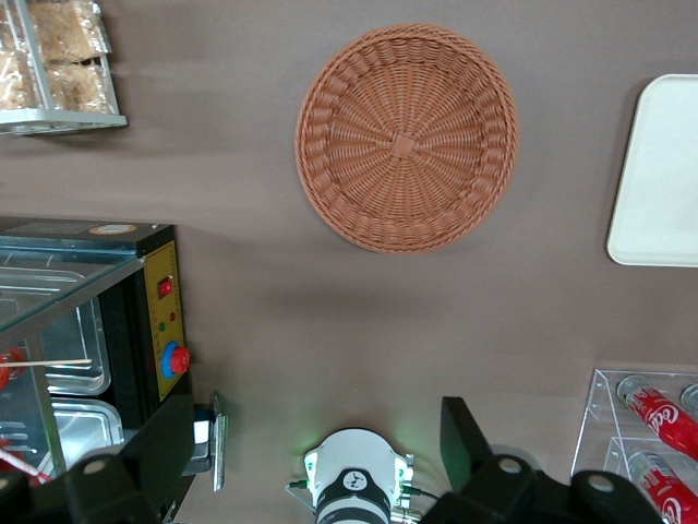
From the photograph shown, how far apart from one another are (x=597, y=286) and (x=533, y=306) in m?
0.10

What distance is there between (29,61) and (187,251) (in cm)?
30.6

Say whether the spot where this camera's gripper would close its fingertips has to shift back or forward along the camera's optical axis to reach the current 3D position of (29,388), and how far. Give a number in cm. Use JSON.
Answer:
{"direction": "forward", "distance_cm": 27.4}

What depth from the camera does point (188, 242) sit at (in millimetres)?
675

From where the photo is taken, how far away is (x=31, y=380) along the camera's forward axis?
1.417 ft

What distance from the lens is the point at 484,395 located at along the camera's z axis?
73.5 centimetres

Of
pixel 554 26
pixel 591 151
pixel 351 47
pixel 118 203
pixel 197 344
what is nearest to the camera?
pixel 351 47

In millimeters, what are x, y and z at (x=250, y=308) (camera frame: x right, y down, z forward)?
(-169, 68, 705)

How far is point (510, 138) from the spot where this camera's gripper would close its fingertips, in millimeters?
495

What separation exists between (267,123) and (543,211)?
0.43 metres

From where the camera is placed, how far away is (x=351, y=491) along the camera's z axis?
0.63m

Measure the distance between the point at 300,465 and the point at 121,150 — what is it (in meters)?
0.63

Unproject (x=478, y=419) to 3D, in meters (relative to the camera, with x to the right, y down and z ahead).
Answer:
(0.225, 0.270, 0.750)

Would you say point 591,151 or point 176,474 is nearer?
point 176,474

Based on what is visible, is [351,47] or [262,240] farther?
[262,240]

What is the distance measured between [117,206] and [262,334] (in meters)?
0.31

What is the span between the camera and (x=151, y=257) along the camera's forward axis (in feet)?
1.93

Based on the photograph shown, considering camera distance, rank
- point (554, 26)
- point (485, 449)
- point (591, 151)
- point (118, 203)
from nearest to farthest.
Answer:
point (485, 449)
point (554, 26)
point (591, 151)
point (118, 203)

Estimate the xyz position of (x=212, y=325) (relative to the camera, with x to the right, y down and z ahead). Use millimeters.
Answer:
(-238, 99, 719)

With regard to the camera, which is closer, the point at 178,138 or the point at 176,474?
the point at 176,474

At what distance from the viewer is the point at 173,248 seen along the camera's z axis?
658 millimetres

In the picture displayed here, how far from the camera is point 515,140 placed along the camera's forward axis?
54.6cm

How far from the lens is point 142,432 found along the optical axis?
0.12 m

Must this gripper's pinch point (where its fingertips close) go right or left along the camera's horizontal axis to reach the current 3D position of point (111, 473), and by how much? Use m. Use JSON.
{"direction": "left", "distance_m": 0.047}

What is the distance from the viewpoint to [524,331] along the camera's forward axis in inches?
27.32

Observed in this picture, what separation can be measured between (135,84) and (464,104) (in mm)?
467

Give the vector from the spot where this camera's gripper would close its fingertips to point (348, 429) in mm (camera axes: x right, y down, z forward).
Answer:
(6, 235, 587)
